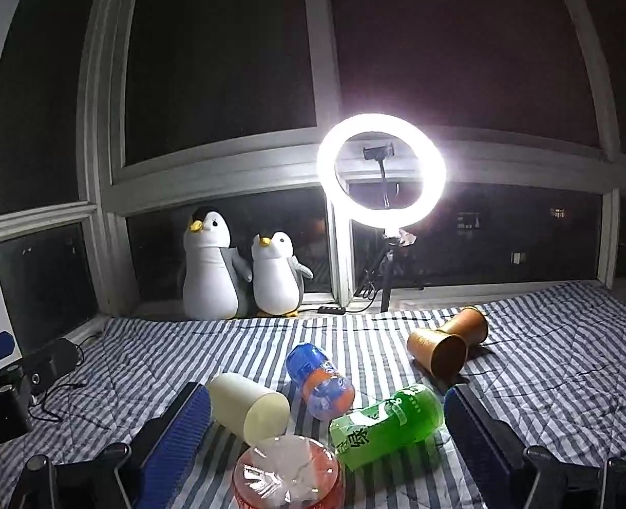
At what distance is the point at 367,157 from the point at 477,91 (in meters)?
0.400

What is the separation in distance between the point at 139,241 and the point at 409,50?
3.231 ft

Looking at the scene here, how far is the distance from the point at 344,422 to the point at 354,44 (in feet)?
2.857

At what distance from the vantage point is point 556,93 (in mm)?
670

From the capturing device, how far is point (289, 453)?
204mm

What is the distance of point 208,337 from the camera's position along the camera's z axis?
67.8cm

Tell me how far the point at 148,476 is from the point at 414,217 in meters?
0.674

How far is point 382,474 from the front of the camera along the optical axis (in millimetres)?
274

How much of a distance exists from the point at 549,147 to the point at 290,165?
74.7 cm

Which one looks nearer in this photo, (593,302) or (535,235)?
(593,302)

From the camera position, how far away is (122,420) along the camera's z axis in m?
0.379

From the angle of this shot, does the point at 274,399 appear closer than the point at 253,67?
Yes

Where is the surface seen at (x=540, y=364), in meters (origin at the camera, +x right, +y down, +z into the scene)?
(0.387, 0.173, 0.414)

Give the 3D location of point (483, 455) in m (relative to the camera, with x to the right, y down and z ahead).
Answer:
(0.049, 0.056, 0.067)

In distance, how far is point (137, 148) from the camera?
834 mm

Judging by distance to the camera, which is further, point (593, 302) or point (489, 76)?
point (489, 76)

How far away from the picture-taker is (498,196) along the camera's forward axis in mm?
781

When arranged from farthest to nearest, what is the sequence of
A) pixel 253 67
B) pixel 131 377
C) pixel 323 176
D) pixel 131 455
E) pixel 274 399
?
pixel 253 67
pixel 323 176
pixel 131 377
pixel 274 399
pixel 131 455

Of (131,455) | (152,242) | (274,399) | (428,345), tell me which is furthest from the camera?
(152,242)

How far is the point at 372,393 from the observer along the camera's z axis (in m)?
0.429

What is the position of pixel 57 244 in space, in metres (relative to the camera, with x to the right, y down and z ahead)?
(-0.755, -0.061, 0.717)

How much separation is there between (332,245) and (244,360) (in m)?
0.384

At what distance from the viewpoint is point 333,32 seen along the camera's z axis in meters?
0.711
